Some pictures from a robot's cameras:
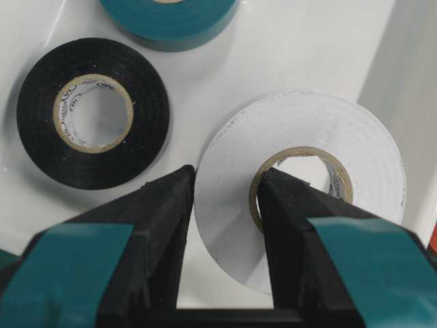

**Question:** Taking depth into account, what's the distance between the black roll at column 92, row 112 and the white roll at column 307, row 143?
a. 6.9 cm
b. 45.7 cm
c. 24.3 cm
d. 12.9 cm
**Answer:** d

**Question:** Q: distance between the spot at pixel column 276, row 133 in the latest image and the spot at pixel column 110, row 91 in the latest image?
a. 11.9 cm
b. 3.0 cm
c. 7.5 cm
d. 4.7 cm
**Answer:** a

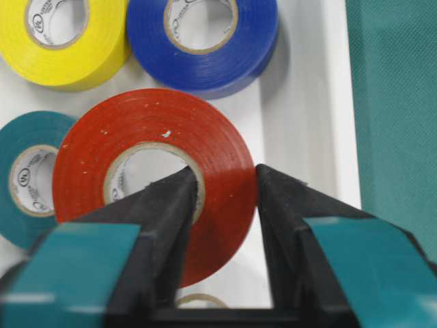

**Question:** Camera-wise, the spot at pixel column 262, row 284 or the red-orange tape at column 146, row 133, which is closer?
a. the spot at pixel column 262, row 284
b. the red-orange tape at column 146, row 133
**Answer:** b

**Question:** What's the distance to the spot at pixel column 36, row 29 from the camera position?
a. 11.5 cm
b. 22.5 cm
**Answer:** b

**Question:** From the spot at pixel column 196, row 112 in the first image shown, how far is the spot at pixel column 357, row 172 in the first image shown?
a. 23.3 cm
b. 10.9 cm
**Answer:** b

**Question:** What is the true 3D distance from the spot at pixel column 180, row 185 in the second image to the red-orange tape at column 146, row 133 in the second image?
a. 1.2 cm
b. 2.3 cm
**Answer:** b

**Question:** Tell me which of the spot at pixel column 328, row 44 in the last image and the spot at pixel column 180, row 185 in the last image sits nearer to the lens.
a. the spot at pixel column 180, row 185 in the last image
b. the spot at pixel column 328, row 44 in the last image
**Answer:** a

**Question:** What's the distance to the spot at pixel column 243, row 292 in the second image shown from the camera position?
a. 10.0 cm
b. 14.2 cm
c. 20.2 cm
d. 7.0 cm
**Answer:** c

